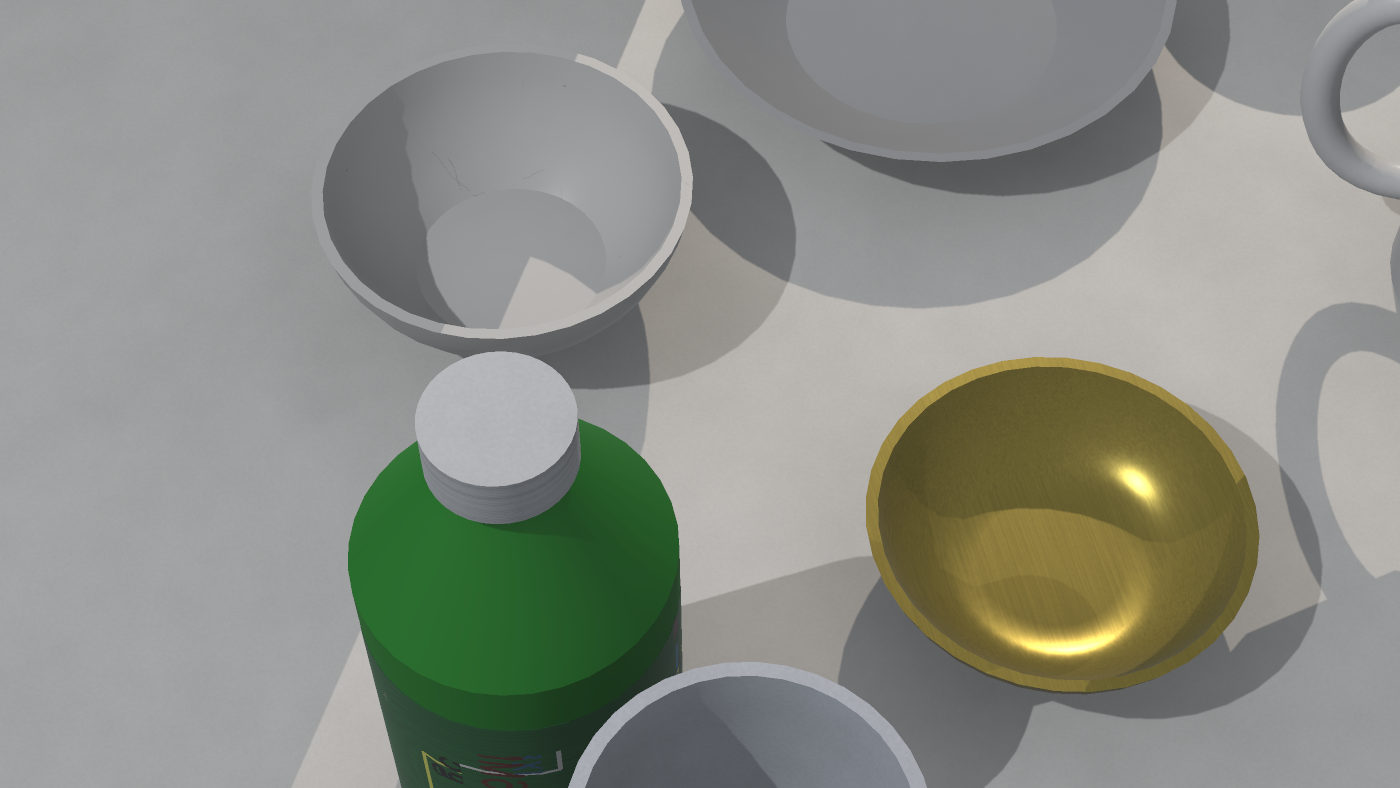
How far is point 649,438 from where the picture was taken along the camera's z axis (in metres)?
0.609

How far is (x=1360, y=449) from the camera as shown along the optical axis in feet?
1.988

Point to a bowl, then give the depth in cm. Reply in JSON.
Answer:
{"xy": [1062, 525], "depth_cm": 58.8}

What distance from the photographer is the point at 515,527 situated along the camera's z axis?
17.15 inches

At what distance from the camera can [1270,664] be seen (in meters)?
0.570

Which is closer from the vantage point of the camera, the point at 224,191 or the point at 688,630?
the point at 688,630

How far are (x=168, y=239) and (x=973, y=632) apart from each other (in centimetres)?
24.9

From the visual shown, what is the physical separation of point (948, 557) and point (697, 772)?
13.7 cm

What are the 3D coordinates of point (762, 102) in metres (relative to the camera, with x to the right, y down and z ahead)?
(0.017, -0.080, 0.642)

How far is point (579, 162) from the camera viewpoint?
2.122 feet

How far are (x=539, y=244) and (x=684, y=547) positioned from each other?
103 mm

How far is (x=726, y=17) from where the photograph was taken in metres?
0.671

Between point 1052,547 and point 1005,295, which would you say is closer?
point 1052,547

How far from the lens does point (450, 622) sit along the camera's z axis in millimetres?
445

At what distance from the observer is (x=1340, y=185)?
656mm

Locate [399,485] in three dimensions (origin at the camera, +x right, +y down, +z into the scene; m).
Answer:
(-0.059, 0.018, 0.455)

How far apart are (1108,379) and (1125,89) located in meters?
0.098

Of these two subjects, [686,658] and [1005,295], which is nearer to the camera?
[686,658]
